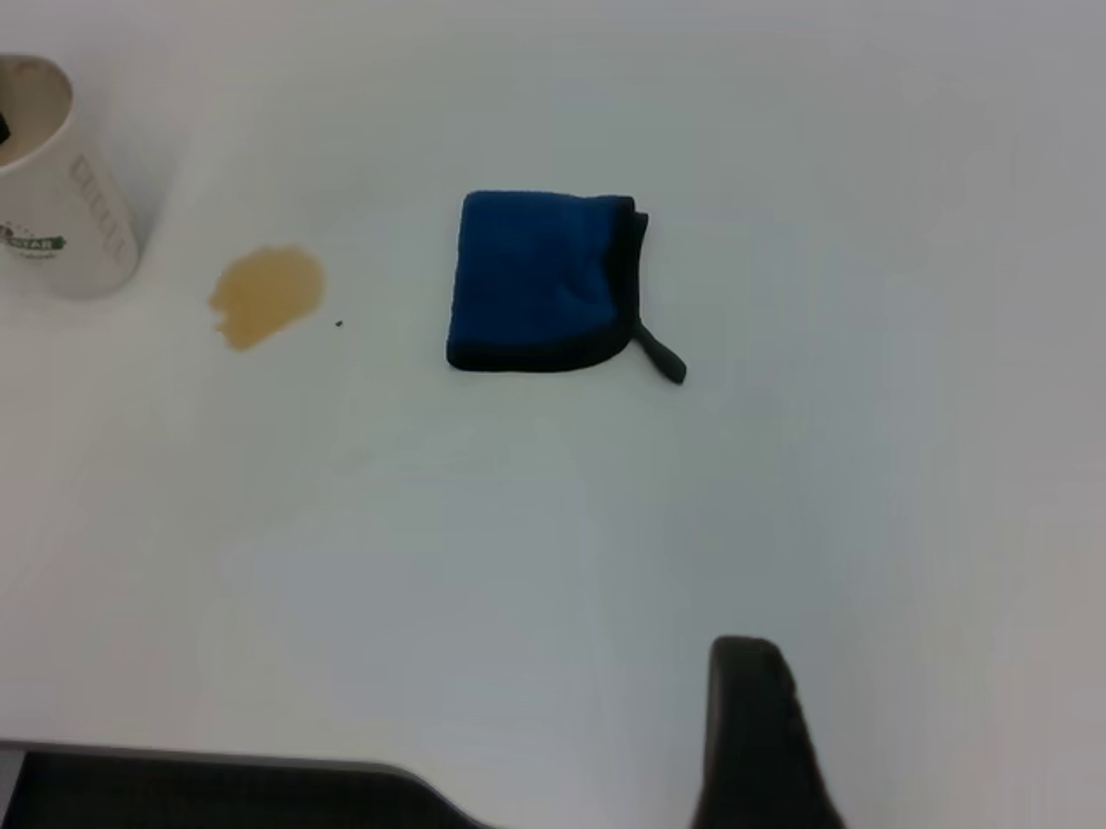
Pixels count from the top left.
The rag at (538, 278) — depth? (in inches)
23.5 in
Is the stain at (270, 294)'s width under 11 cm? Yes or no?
yes
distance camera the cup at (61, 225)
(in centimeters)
55.2 cm
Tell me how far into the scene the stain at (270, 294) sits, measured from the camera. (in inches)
23.9 in
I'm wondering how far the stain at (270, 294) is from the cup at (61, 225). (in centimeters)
11.3 cm
